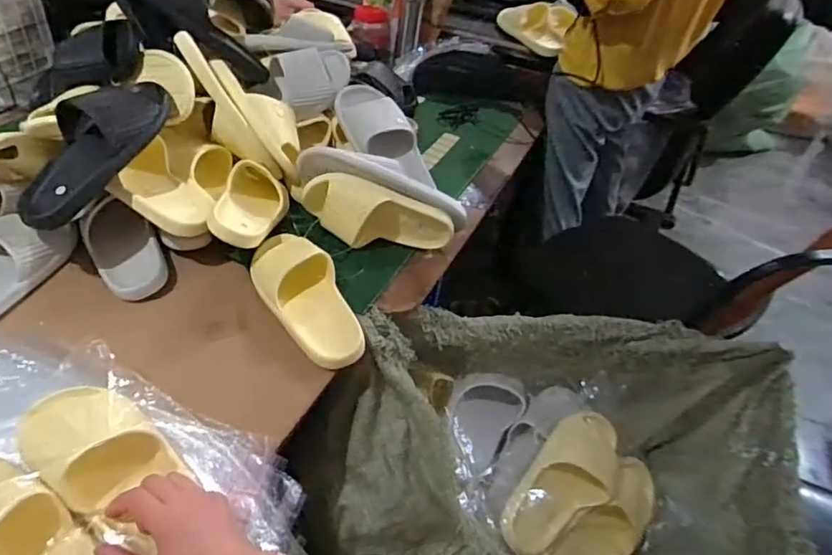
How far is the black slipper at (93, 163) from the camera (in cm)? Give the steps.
Opposite edges: (153, 83), (24, 224)
Actual size parallel to the image plane ≈ 26.9 cm
Size in the image = √((153 − 24)² + (224 − 83)²) = 191 px
Focal length ≈ 520 px
Distance from the camera = focal length × actual size / size in the image = 520 × 26.9 / 191 = 73.2 cm
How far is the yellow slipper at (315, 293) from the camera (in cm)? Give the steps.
Opposite edges: (266, 240), (359, 359)
Actual size parallel to the image plane ≈ 21.6 cm
Size in the image = √((359 − 266)² + (359 − 240)²) = 151 px
Distance from the camera = focal length × actual size / size in the image = 520 × 21.6 / 151 = 74.4 cm
